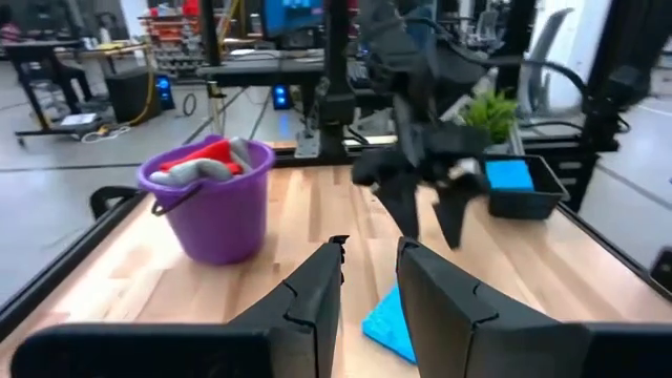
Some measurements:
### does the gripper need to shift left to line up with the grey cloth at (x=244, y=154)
yep

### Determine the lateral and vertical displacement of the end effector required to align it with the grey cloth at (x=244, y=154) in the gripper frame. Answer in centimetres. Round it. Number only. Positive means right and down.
-14, 6

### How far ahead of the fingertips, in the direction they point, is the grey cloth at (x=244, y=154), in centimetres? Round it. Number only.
36

